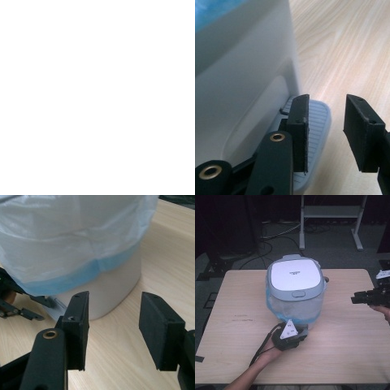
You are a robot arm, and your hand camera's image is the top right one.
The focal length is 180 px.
- Is the separation between the pedal at (316, 134) and the camera under 0.2m?
- Yep
- Is the separation between the surface at (268, 86) and the camera under 0.05m?
- Nope
- Is the separation between the surface at (302, 71) and the camera under 0.3m?
- Yep
- Is the separation between the surface at (375, 79) and the camera under 0.09m?
- Nope
- Is the separation between the surface at (322, 119) and the camera under 0.1m?
- Nope
- Is the separation between the surface at (206, 51) and the camera under 0.05m?
- Nope
